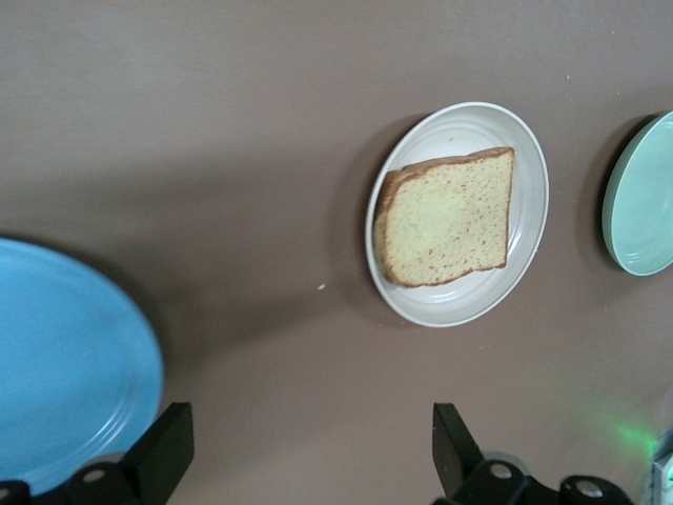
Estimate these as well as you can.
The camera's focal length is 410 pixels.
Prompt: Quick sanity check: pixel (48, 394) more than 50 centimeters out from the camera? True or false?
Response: false

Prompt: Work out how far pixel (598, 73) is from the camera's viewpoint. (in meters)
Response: roughly 0.410 meters

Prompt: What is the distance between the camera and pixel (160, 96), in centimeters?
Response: roughly 25.8 centimeters

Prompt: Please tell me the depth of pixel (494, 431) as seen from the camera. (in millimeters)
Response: roughly 506 millimeters

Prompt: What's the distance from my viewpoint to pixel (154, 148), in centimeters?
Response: roughly 26.5 centimeters

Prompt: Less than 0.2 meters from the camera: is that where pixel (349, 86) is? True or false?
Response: false

